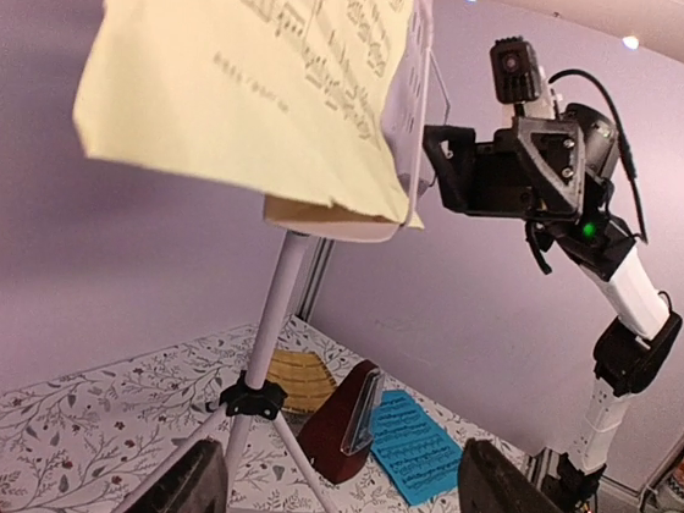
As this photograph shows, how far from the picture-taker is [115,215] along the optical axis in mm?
565

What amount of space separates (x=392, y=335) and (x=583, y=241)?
718 millimetres

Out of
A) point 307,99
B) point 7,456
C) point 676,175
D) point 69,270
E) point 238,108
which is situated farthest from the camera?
point 676,175

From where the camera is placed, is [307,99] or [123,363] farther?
[123,363]

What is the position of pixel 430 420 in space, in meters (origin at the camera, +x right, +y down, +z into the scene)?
(0.191, 0.355, 0.840)

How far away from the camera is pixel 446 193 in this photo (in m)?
0.290

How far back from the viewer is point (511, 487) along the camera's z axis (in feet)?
0.225

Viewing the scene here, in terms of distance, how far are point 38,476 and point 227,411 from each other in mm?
327

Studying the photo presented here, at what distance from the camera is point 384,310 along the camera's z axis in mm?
1042

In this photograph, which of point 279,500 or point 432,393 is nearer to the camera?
point 279,500

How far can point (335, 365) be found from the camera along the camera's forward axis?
0.939 meters

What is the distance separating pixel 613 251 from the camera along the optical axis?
0.355 metres

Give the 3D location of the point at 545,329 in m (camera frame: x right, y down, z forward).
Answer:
(0.448, 0.161, 0.835)

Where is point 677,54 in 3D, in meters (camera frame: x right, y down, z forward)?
(1.990, -1.190, 1.705)

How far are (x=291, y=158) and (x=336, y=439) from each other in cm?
58.4

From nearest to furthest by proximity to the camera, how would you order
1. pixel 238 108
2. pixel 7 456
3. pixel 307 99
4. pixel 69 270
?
pixel 238 108, pixel 307 99, pixel 7 456, pixel 69 270

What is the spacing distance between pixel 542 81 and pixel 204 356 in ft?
2.499

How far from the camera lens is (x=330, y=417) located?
60.5cm

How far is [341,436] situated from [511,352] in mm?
485

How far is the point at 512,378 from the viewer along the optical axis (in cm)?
88.2

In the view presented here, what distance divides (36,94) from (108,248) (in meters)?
0.266

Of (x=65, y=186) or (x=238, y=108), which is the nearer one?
(x=238, y=108)

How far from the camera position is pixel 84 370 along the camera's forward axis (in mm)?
617
